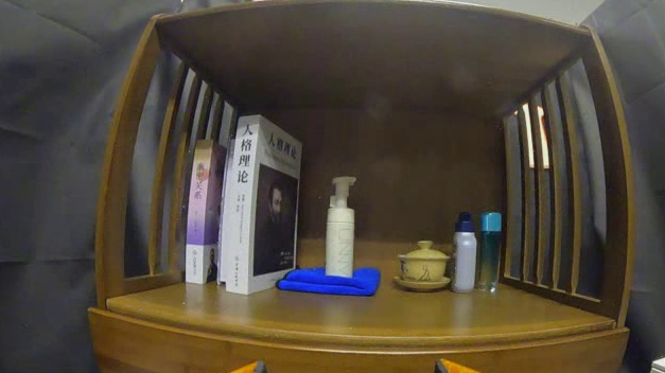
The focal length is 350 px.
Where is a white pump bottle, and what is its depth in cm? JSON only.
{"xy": [342, 229], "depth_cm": 52.8}
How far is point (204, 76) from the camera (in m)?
0.481
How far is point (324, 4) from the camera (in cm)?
30.7
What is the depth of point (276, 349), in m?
0.261
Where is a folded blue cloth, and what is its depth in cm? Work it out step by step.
Location: (328, 281)
Edge pixels: (279, 281), (379, 281)
Size in pixels = 379 - 279 = 100 px
Actual size ≈ 14.0 cm
Distance from the camera = focal length × actual size / size in pixels = 350 × 14.0 / 100 = 49.0 cm
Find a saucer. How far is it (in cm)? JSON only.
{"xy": [422, 284], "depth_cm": 49.0}
